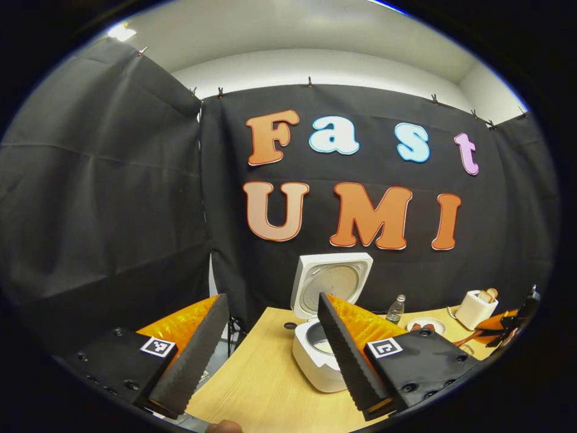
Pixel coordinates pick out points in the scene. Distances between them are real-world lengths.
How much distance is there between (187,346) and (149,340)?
0.020 meters

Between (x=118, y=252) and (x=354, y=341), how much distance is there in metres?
0.640

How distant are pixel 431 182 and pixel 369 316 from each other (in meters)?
0.918

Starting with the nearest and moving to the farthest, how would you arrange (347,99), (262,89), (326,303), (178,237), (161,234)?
(326,303) → (161,234) → (178,237) → (347,99) → (262,89)

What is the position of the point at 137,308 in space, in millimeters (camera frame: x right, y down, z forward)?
(-505, 362, 432)

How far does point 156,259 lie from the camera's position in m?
0.565

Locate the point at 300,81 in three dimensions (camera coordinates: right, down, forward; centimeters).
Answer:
(9.5, -88.1, 84.7)

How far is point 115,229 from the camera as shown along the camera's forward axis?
1.318ft

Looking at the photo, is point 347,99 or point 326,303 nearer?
point 326,303

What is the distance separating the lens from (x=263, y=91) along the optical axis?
0.876 metres

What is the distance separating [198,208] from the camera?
2.944 feet

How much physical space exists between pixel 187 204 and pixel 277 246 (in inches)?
19.17

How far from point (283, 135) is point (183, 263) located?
818mm

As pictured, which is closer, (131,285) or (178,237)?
(131,285)

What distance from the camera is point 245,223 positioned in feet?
3.121

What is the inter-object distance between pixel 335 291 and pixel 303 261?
170mm

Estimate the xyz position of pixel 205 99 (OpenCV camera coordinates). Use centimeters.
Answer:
(-50.5, -85.6, 92.7)

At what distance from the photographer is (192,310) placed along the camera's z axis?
0.345 ft

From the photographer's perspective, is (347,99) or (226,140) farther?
(226,140)

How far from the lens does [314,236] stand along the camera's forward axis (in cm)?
84.0

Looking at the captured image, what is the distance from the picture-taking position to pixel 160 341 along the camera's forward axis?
58 millimetres

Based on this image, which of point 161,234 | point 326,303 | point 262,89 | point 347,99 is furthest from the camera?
point 262,89

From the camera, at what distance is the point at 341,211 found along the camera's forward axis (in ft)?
2.627
